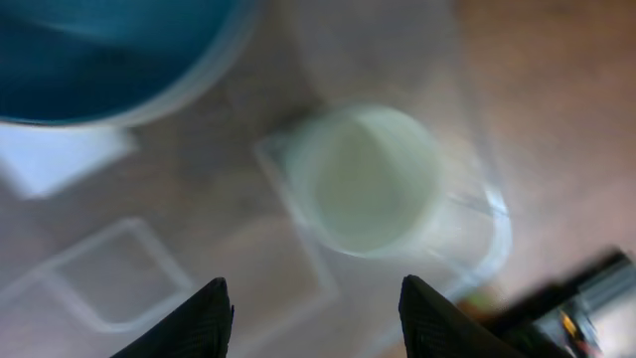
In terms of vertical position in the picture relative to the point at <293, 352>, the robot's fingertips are further up.
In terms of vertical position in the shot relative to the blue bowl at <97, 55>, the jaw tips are further down.
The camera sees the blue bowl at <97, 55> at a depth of 19.0 centimeters.
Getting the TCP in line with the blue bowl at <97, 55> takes 13.1 centimeters left and 5.5 centimeters up.
